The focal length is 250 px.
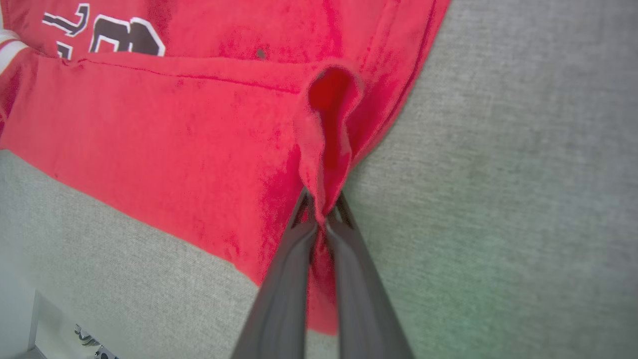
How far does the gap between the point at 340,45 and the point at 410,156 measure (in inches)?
2.15

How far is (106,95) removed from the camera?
0.484 ft

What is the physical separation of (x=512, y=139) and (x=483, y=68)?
0.028 metres

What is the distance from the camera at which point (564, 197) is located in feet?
0.264

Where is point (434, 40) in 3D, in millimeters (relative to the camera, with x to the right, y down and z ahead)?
(44, -54, 93)

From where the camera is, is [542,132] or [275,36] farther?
[275,36]

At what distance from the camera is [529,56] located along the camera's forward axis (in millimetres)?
84

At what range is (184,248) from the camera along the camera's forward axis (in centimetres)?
13.2

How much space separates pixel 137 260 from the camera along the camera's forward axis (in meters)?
0.146

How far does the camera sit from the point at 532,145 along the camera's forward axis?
8.3cm

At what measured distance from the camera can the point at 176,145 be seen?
5.10 inches

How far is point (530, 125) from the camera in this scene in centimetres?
8.3

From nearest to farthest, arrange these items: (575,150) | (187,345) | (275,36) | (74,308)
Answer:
(575,150), (275,36), (187,345), (74,308)

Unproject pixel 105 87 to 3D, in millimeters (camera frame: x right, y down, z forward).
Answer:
(-134, -58, 148)

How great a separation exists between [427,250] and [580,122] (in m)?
0.067

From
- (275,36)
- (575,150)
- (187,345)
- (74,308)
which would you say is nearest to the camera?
(575,150)

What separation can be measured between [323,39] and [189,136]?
0.082 meters

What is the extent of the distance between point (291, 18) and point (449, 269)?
0.402ft

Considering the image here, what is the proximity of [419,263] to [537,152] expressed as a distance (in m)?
0.057

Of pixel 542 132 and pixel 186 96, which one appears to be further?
pixel 186 96

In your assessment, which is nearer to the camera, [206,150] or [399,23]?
[399,23]

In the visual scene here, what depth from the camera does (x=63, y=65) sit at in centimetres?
16.3

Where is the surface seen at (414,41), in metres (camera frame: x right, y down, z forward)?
(0.036, -0.052, 0.092)
